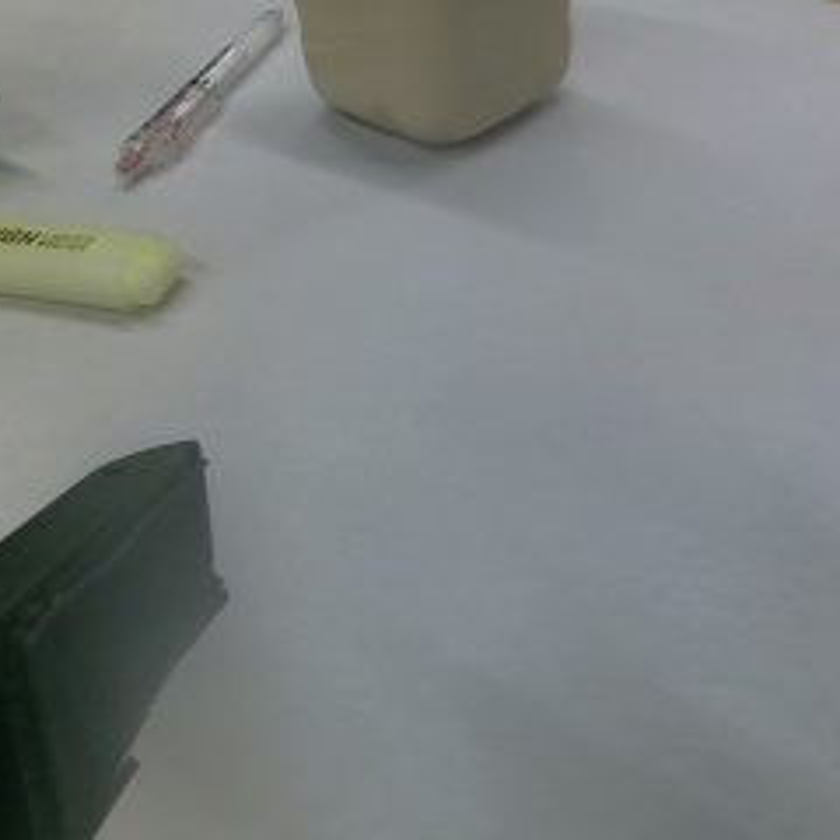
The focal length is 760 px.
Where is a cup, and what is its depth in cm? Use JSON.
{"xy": [435, 61], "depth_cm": 23.8}
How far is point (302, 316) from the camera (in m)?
0.206
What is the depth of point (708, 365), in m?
0.189
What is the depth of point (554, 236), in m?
0.230
